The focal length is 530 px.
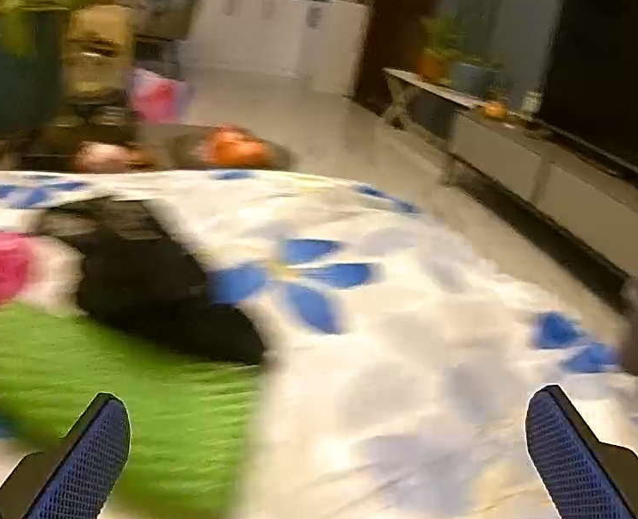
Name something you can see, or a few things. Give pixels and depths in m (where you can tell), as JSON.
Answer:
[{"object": "potted plant", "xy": [0, 53]}, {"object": "flower-print table", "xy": [404, 484], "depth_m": 0.179}]

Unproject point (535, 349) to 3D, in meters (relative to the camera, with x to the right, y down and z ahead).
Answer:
(0.118, 0.049, 0.267)

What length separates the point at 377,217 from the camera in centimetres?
37.8

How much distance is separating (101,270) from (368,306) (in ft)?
0.442

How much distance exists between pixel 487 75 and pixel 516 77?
182 millimetres

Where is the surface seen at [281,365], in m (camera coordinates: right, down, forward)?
(-0.017, 0.046, 0.227)

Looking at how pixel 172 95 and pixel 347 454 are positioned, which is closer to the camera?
pixel 347 454

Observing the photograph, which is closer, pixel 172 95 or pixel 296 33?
pixel 172 95

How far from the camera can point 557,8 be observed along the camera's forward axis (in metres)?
1.976

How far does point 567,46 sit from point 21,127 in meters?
2.144

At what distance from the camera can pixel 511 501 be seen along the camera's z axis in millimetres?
174

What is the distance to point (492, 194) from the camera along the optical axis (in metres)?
2.507

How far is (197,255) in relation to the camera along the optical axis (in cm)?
22.0

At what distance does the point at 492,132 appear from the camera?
6.976 feet

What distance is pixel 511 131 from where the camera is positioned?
2.142 metres

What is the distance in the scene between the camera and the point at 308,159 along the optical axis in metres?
2.560

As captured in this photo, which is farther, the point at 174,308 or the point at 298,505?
the point at 174,308

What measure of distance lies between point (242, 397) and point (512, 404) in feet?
0.397
